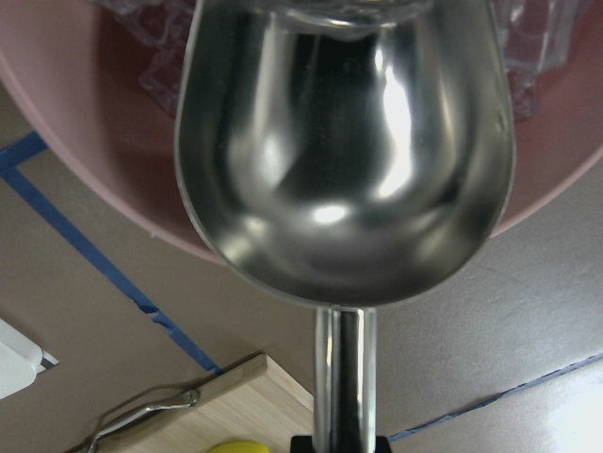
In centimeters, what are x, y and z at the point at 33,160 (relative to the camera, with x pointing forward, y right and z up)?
(22.0, -13.6, 3.2)

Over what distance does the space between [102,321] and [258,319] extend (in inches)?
4.06

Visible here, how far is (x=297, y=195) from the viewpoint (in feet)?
0.395

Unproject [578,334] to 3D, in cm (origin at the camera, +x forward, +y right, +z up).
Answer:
(37.8, 24.1, -9.5)

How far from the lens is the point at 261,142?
12.2cm

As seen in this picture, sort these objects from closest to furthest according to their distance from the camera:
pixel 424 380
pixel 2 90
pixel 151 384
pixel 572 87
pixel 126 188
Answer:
1. pixel 126 188
2. pixel 572 87
3. pixel 2 90
4. pixel 151 384
5. pixel 424 380

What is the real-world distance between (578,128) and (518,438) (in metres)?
0.433

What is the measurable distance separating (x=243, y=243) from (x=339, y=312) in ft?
0.105

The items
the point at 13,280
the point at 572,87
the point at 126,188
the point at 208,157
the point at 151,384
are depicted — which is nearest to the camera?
the point at 208,157

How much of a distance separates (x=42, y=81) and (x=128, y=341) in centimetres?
21.9

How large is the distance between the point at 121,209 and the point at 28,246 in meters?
0.150

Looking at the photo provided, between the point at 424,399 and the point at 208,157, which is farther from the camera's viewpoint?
the point at 424,399

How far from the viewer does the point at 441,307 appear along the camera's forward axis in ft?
1.083

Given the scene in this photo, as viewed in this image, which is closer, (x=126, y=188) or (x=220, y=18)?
(x=220, y=18)

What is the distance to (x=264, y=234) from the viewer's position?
117mm

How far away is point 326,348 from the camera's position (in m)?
0.103

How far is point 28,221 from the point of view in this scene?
238 millimetres

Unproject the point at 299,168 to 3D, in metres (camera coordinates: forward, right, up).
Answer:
(0.121, -0.001, 0.016)

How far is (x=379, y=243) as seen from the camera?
0.116m

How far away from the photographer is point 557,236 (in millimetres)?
306

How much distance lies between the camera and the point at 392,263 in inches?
4.50

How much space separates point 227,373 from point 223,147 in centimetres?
25.2

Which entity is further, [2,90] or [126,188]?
[2,90]
